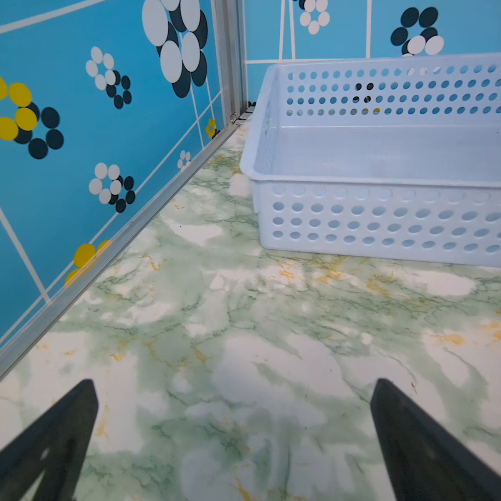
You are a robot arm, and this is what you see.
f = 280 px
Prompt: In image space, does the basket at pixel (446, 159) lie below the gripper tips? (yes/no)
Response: No

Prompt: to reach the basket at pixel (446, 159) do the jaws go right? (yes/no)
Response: Yes

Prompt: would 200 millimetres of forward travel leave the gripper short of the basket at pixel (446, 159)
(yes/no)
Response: Yes

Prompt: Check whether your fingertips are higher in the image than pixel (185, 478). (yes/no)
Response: Yes

